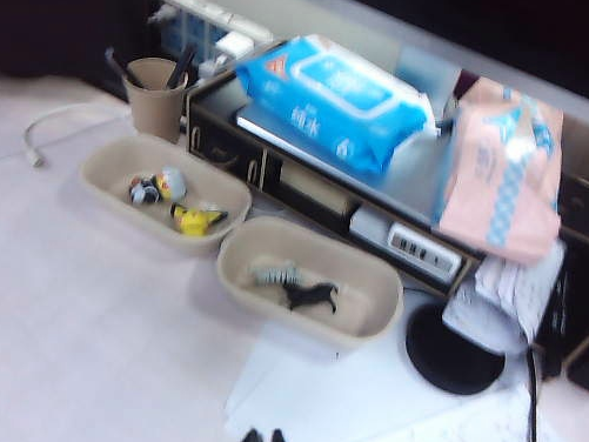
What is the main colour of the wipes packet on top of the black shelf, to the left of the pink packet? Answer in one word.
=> Blue
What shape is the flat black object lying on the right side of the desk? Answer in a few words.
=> Round, like a disc
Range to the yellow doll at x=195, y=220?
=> 59.7 cm
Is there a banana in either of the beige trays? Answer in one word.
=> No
